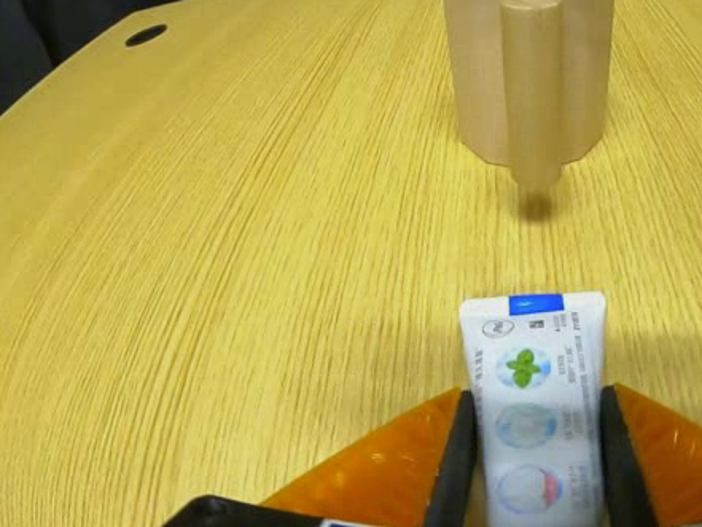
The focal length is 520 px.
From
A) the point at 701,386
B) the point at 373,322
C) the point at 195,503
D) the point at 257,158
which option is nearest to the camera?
the point at 195,503

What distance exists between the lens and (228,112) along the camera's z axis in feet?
1.10

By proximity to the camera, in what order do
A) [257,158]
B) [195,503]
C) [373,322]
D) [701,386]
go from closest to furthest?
1. [195,503]
2. [701,386]
3. [373,322]
4. [257,158]

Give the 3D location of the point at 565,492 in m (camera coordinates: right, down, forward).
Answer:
(0.049, 0.071, 0.113)

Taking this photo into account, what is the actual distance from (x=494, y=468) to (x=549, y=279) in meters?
0.09

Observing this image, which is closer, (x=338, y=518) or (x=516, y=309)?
(x=338, y=518)

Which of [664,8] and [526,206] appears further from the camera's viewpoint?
[664,8]

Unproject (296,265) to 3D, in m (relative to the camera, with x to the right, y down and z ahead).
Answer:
(-0.024, 0.001, 0.223)

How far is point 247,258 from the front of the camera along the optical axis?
23.4 centimetres

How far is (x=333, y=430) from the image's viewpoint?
0.554ft

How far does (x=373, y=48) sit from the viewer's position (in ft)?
1.16

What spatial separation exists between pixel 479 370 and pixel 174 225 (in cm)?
19.0

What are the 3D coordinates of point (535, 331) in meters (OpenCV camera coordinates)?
(0.051, 0.023, 0.136)

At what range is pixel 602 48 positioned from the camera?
0.590ft

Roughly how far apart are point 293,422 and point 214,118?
243mm

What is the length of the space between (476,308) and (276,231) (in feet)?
0.41

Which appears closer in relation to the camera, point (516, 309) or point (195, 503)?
point (195, 503)

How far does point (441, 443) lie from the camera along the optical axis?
122mm

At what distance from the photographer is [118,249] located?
264 millimetres

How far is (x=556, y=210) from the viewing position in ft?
0.66

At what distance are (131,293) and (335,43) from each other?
0.882 feet

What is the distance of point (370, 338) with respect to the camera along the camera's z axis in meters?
0.19

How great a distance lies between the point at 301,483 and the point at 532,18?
0.16 metres
